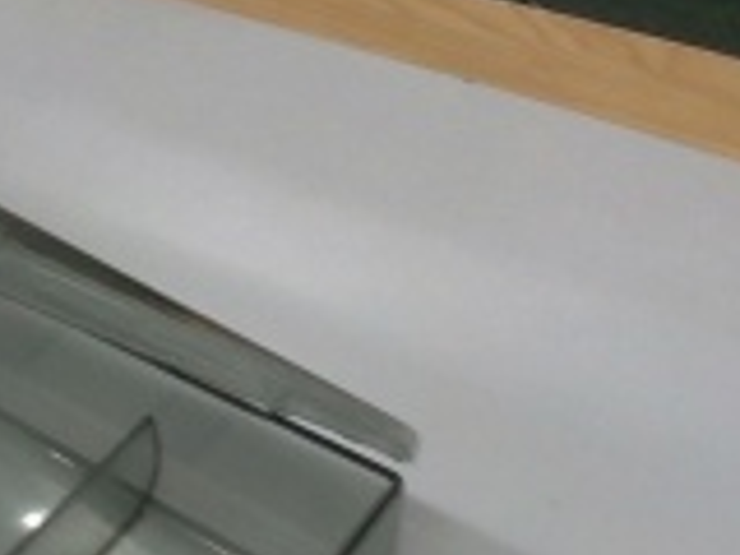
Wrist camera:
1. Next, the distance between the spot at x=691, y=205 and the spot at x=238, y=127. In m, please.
They're about 0.146 m apart.
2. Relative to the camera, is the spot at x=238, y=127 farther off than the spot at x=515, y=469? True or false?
true
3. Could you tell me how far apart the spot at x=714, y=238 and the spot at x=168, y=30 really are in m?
0.216 m or so.
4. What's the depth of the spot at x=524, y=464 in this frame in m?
It's about 0.238 m away.
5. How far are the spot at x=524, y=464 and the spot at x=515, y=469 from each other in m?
Best guess: 0.003 m.
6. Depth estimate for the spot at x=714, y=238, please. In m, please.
Somewhere near 0.300 m.
